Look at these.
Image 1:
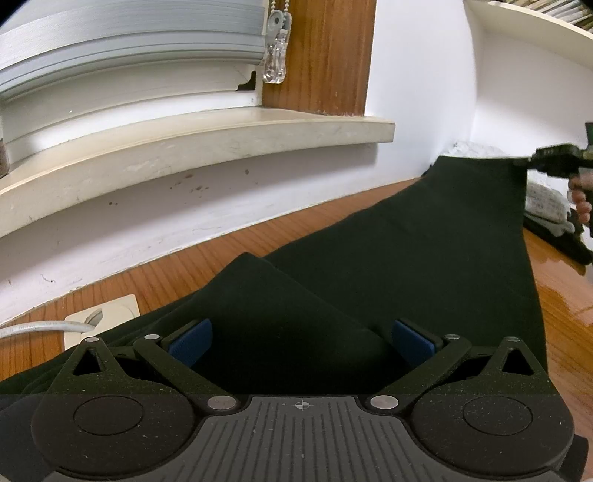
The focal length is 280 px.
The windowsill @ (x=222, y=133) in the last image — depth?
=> Around 180 millimetres.
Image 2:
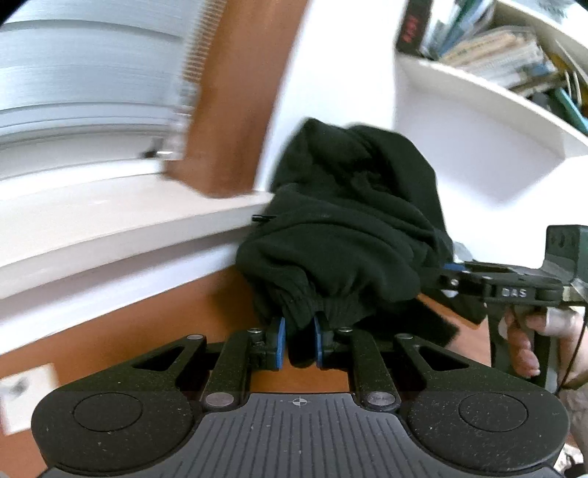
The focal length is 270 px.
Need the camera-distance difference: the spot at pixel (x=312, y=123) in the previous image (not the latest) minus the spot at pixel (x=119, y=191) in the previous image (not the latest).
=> Around 53 millimetres.
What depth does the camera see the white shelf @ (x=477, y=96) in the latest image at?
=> Around 512 millimetres.
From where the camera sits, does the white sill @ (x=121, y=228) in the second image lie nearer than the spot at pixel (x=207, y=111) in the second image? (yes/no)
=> Yes.
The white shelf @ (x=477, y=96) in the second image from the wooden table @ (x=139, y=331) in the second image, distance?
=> Around 830 millimetres.
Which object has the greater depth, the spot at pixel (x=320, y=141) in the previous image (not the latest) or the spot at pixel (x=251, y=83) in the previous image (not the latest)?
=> The spot at pixel (x=251, y=83) in the previous image (not the latest).
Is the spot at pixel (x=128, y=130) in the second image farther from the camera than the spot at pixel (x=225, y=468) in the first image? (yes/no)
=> Yes.
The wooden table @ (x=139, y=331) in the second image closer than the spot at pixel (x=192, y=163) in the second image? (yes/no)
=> Yes.
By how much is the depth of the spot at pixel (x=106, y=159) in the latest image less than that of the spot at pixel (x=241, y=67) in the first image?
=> 36 millimetres.
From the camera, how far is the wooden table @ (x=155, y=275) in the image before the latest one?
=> Around 209 millimetres.
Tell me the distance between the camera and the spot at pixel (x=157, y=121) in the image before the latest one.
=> Around 225 millimetres.
